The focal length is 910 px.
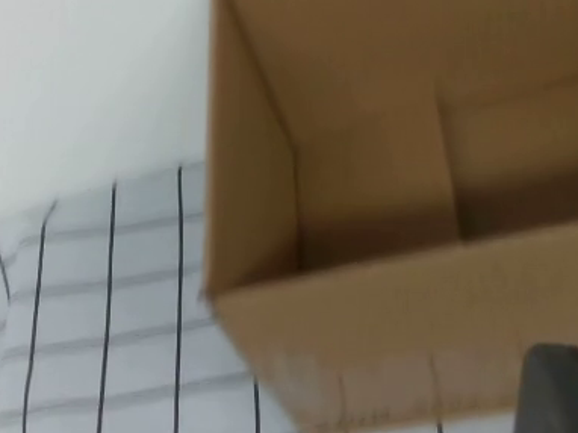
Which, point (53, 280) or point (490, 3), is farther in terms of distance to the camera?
point (53, 280)

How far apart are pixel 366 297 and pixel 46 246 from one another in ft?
1.11

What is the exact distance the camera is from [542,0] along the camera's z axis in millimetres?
510

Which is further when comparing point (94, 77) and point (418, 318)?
point (94, 77)

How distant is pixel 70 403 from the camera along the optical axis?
1.841ft

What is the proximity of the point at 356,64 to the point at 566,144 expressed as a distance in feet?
0.41

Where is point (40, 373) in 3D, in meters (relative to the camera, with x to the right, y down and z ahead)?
(-0.159, 0.100, 0.581)

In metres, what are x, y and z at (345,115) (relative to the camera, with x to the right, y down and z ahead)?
(0.035, -0.062, 0.566)

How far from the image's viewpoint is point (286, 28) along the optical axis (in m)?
0.51

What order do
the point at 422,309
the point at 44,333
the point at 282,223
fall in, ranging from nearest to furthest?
the point at 422,309 < the point at 282,223 < the point at 44,333

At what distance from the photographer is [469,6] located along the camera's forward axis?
0.51m

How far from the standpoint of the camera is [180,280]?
0.59m

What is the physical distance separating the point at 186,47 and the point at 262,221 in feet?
0.50

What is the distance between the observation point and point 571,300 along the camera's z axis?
385 millimetres

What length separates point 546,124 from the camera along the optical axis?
1.774 ft

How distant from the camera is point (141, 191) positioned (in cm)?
64.8

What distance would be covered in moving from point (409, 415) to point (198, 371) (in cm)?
13.9

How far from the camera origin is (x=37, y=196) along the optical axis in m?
0.64

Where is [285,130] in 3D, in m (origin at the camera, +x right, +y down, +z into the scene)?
(-0.002, -0.053, 0.564)

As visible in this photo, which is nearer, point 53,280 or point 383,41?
point 383,41

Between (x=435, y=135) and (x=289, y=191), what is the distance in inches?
3.64

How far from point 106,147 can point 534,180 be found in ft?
0.91

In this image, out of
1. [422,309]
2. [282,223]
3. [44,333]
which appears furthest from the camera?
[44,333]
